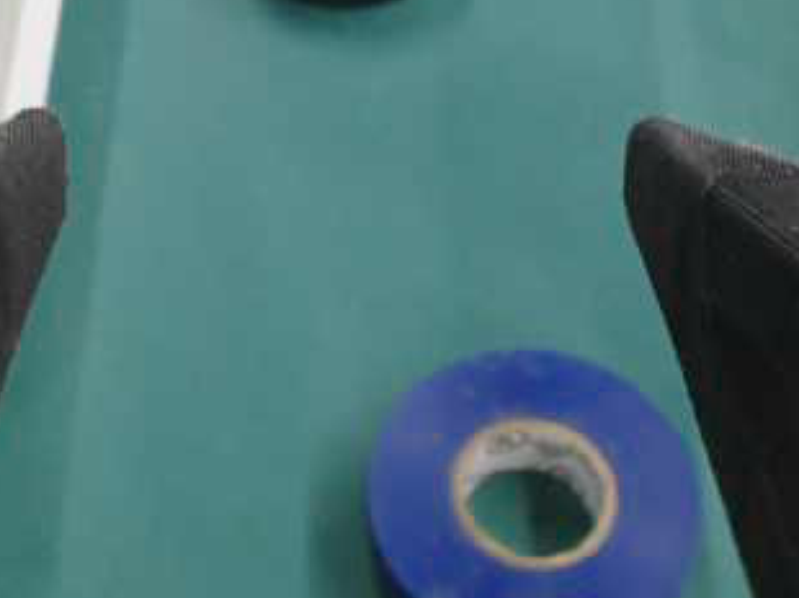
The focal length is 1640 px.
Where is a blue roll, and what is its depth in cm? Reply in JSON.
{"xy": [490, 413], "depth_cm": 38.5}
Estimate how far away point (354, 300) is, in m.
0.424
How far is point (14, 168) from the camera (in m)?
0.147
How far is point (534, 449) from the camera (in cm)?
38.6
